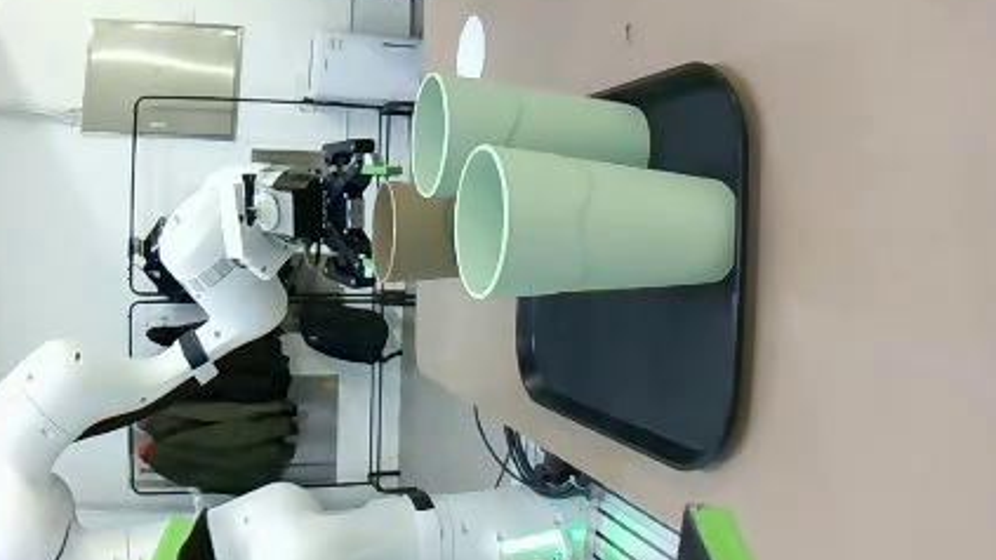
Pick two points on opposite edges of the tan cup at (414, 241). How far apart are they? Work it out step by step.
Actual span ≈ 7.5 cm
Edges: (410, 185), (417, 279)
Apparent span = √((417 − 410)² + (279 − 185)²) = 94 px
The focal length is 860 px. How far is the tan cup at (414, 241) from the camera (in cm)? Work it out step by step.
Distance from the camera = focal length × actual span ÷ apparent span = 860 × 7.5 ÷ 94 = 68.6 cm
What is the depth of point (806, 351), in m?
0.439
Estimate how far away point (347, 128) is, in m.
4.380
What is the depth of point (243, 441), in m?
4.014
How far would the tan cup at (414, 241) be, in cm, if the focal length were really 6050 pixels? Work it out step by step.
Distance from the camera = focal length × actual span ÷ apparent span = 6050 × 7.5 ÷ 94 = 482.7 cm
